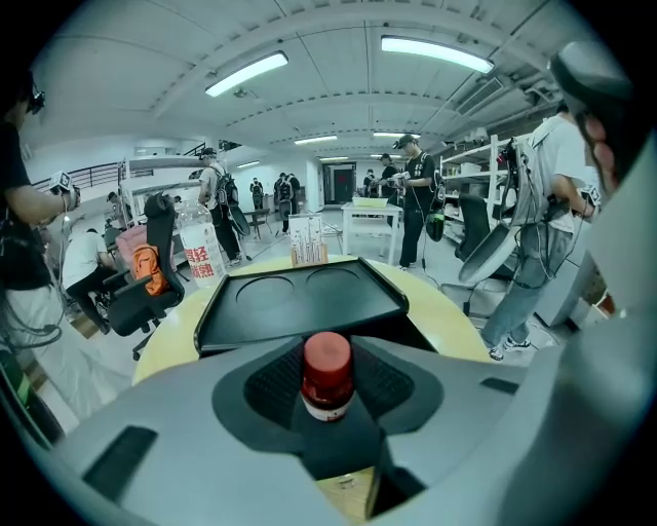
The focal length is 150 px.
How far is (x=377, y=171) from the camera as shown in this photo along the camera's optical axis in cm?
493.0

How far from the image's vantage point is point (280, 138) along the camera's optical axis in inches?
156.48

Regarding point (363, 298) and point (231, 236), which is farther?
point (231, 236)

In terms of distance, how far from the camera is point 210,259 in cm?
24.6

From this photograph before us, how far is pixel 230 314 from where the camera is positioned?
0.167 meters

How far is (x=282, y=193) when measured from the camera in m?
3.274

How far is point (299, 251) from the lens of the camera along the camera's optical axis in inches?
16.69

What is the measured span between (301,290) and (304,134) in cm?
540.3

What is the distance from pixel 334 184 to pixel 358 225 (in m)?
4.150

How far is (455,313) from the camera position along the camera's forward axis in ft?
0.790

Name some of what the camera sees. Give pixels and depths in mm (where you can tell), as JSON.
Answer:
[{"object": "small bottle", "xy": [326, 362]}, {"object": "box", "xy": [297, 309], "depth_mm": 181}]

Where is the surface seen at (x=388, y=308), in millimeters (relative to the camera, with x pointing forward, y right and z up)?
(179, 74, -57)

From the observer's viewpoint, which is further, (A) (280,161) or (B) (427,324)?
(A) (280,161)

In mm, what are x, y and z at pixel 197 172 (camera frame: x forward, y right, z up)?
(2189, -2512, 1738)

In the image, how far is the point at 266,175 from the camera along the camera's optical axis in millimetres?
4846

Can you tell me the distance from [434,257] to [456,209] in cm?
152.1

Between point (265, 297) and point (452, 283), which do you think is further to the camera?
point (452, 283)

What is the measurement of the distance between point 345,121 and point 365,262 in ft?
15.372
